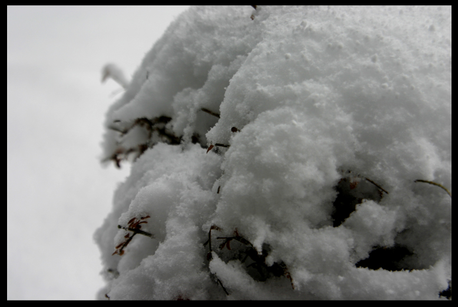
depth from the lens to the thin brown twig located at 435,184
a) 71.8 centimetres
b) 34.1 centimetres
b
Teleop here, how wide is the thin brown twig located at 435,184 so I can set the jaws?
0.3 centimetres
